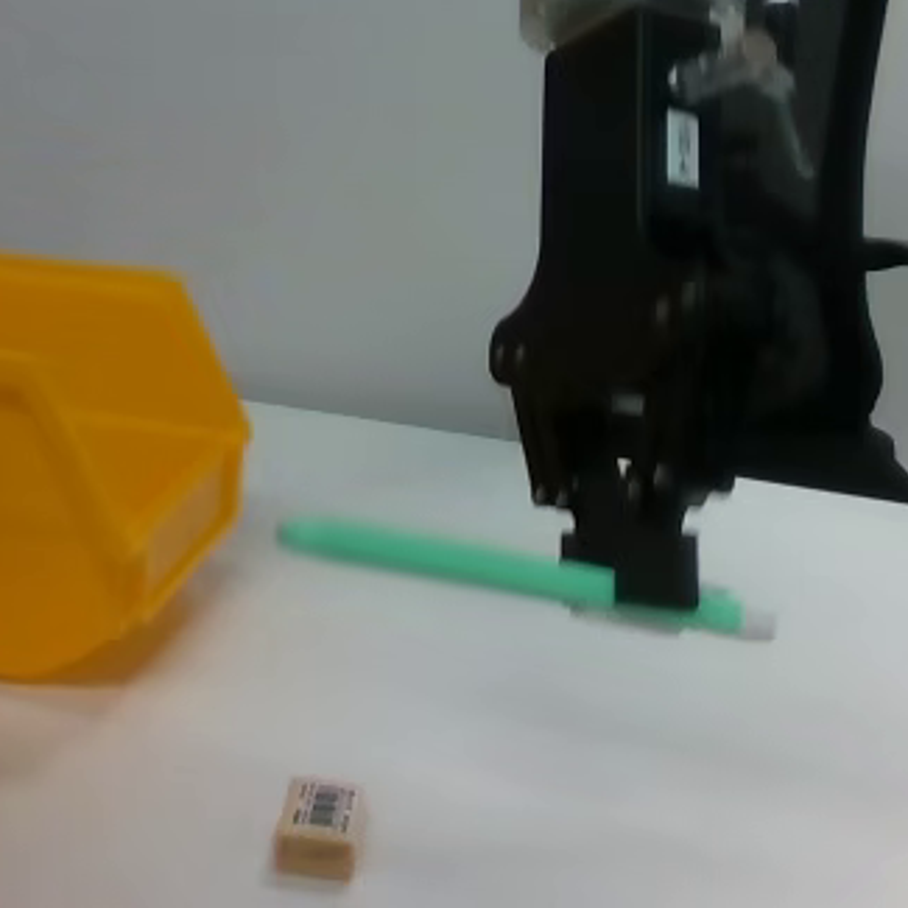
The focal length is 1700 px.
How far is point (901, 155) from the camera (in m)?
2.360
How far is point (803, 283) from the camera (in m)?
1.845
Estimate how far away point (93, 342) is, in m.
0.674
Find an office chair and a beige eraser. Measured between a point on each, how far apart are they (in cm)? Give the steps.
Office chair: at (850, 182), depth ≈ 184.8 cm
Beige eraser: at (322, 822), depth ≈ 47.9 cm
Gap across the image ≈ 64.7 cm
Depth gap = 184.8 − 47.9 = 136.9 cm
Distance = √(gap across the image² + depth gap²) = √(64.7² + 136.9²) = 151.4 cm
